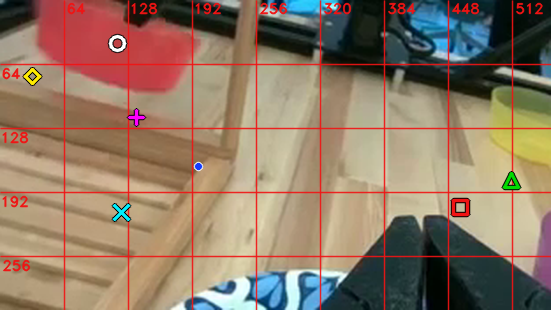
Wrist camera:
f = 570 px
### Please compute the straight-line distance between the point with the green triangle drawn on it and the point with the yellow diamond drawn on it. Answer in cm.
46.2 cm

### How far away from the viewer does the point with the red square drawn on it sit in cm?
47.7 cm

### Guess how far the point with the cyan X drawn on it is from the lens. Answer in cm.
39.6 cm

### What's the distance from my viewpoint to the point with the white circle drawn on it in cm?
45.5 cm

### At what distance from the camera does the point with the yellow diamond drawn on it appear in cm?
55.5 cm

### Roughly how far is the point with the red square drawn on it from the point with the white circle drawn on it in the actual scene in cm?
30.7 cm

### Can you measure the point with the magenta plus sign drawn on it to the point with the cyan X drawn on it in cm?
9.9 cm

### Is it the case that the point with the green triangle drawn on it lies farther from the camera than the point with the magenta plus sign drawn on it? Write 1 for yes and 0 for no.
1

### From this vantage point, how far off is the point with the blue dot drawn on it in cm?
46.2 cm

